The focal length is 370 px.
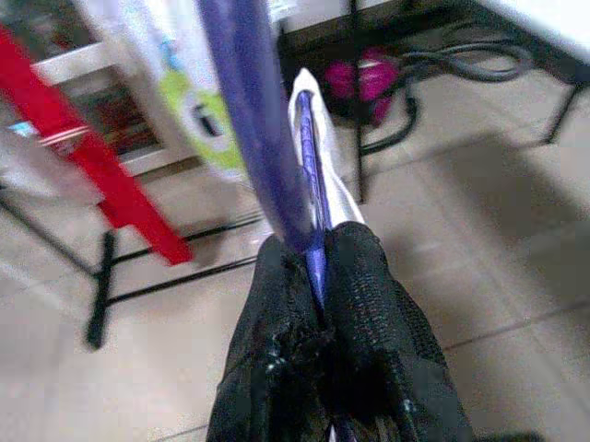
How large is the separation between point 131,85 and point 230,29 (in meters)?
1.070

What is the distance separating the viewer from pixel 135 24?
58.5cm

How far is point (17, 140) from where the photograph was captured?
551 millimetres

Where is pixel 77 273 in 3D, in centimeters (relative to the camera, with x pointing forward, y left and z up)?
(103.6, 60.9, -16.1)

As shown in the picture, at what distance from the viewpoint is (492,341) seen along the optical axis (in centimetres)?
78.2

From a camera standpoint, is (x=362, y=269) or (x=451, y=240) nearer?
(x=362, y=269)

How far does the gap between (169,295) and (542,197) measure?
973 mm

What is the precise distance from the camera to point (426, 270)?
877 millimetres

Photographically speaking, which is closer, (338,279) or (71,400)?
(338,279)

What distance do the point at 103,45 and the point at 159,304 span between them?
2.170 feet

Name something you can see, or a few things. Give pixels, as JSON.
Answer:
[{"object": "purple hanger", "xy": [253, 110]}]

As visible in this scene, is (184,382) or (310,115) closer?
(310,115)

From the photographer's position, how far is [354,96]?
0.742 metres

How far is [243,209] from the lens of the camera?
42.11 inches

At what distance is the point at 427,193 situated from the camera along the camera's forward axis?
0.996 meters

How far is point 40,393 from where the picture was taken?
85.3 cm

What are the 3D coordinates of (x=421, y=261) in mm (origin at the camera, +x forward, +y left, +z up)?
(891, -302, -107)

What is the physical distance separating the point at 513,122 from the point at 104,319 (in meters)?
1.257
